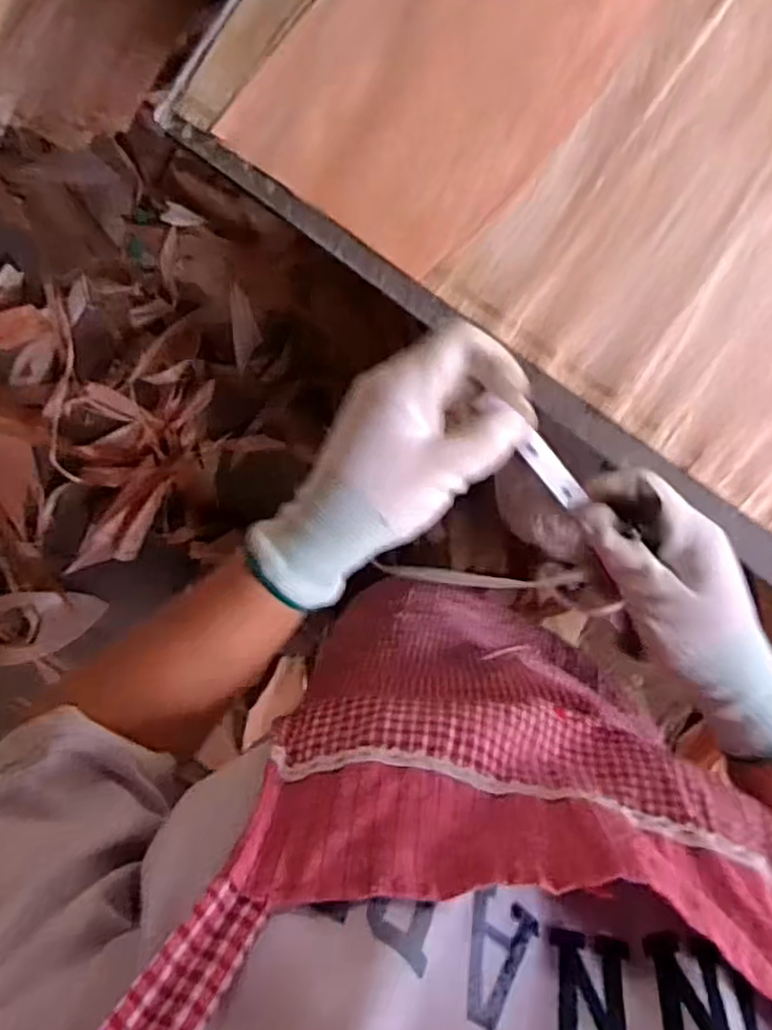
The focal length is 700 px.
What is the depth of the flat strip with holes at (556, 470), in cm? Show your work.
Opposite edges: (525, 438), (580, 506)
Actual span ≈ 4.7 cm
Span in the image = √((580 - 525)² + (506 - 438)²) = 87 px
Depth = focal length × actual span / span in the image = 700 × 4.7 / 87 = 37.8 cm
